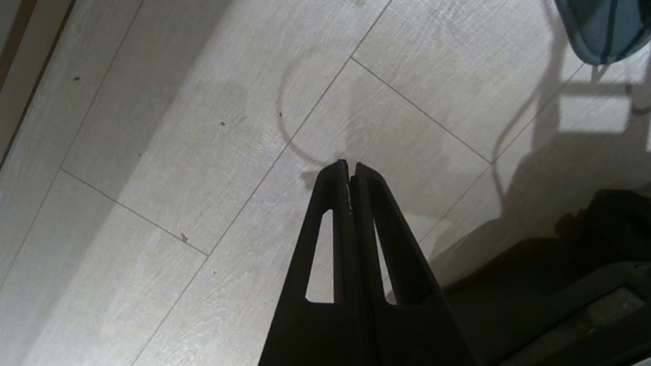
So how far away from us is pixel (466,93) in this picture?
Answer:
0.432 metres, roughly.
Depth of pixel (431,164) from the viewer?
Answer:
I'd estimate 0.459 metres.
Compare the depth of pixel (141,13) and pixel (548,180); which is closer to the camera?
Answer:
Pixel (141,13) sits closer.
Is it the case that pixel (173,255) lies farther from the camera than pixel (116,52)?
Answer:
Yes.
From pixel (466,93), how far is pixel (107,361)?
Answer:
Roughly 0.561 metres in a straight line.
